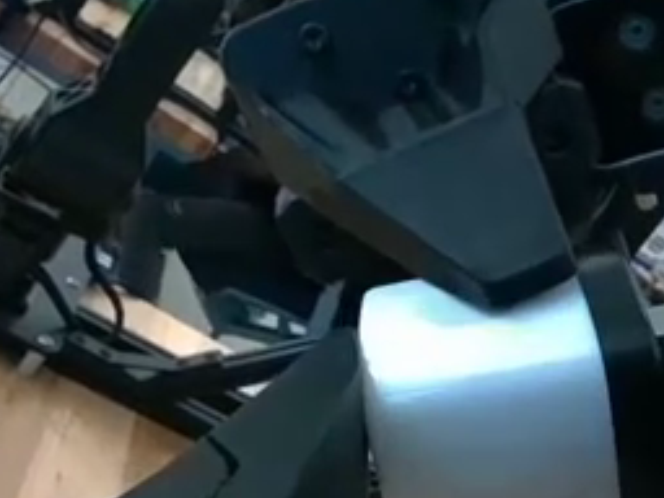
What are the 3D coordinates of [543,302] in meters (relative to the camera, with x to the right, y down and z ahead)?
(0.026, 0.006, 0.101)

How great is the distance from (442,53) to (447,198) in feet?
0.130

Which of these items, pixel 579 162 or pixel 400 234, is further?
pixel 579 162

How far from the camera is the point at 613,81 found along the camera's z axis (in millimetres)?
195

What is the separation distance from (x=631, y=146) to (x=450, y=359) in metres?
0.124

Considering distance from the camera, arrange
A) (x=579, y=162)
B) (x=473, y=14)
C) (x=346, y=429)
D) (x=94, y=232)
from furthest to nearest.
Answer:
(x=94, y=232) → (x=579, y=162) → (x=473, y=14) → (x=346, y=429)

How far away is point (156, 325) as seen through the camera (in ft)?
2.467

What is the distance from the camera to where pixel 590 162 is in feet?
0.661

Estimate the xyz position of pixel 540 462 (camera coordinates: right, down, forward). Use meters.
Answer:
(0.024, 0.025, 0.096)

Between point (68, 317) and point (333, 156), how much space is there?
532 millimetres

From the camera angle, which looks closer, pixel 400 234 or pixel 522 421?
pixel 522 421

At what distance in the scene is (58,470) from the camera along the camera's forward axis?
52.6 centimetres

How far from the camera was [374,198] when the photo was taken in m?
0.122

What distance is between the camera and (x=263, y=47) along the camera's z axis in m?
0.147

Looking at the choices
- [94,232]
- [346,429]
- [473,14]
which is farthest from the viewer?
[94,232]

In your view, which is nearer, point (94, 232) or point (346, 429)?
point (346, 429)

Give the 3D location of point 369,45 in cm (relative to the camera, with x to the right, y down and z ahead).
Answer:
(0.7, -3.6, 14.7)

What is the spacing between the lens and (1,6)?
1441 millimetres

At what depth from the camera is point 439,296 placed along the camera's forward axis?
0.356 feet

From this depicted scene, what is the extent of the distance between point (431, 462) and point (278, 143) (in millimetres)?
66

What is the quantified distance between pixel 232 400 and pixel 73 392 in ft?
0.428

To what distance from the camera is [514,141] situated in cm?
12.2
